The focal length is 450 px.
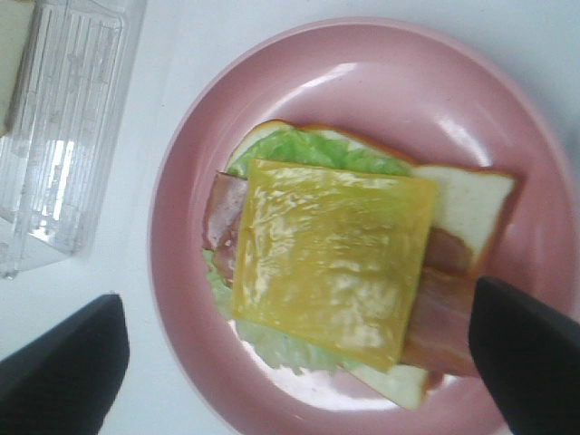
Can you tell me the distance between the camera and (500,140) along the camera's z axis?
193 mm

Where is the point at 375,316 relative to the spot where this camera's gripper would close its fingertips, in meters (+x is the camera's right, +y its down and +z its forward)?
(0.036, 0.018, 0.072)

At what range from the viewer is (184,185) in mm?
255

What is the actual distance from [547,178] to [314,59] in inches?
4.65

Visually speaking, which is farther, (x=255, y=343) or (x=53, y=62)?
(x=53, y=62)

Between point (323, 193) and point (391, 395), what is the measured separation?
9.3cm

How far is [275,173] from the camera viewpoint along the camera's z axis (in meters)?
0.211

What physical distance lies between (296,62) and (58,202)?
8.38 inches

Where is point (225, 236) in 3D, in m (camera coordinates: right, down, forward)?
(-0.032, 0.018, 0.224)

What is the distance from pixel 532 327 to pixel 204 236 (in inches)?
6.52

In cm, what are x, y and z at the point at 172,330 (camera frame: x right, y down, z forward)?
(-6.4, 7.0, 24.7)

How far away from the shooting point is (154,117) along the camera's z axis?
11.51 inches

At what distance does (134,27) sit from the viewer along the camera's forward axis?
300mm

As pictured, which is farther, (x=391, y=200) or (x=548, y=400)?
(x=391, y=200)

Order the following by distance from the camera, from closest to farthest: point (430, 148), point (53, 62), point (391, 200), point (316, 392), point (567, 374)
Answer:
point (567, 374), point (391, 200), point (430, 148), point (316, 392), point (53, 62)

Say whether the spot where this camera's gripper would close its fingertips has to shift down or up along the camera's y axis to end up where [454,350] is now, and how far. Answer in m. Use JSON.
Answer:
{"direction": "down", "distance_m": 0.030}

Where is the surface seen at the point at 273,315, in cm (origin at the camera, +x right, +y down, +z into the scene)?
(-0.8, 5.3, 20.7)

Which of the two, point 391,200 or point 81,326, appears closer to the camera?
point 81,326

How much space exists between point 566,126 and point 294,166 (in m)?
0.115

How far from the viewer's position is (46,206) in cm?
33.8

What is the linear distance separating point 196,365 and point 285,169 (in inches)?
4.71

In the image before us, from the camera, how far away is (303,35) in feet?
0.717

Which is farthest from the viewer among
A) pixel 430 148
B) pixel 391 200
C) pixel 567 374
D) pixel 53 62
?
pixel 53 62

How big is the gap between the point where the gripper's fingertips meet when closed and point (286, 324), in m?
0.089

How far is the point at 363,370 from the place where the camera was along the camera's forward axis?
0.203 metres

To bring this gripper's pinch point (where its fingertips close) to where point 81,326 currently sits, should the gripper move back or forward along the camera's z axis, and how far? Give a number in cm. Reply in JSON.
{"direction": "back", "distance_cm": 2.3}

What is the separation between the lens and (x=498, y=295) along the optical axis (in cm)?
10.6
